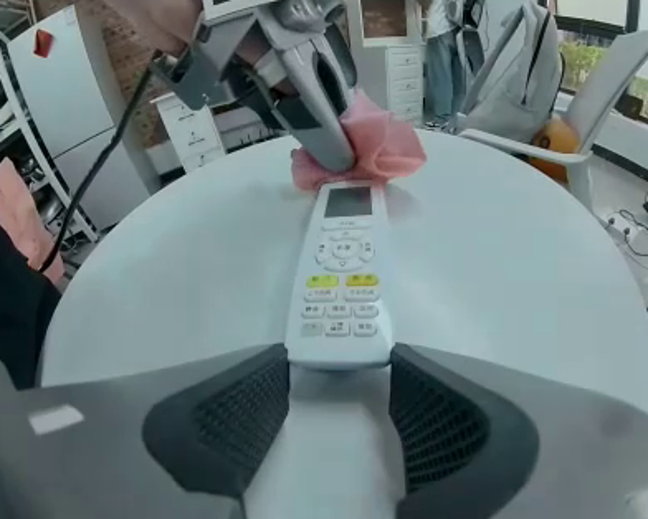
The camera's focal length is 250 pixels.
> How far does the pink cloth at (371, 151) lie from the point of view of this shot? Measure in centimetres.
17.1 cm.
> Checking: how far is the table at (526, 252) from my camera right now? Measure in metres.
0.140 m.
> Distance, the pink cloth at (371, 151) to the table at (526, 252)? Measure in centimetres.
13.3 cm.
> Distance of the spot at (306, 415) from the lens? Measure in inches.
4.3 in.
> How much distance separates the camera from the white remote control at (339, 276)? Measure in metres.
0.132 m.
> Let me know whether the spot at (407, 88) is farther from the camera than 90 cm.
Yep.
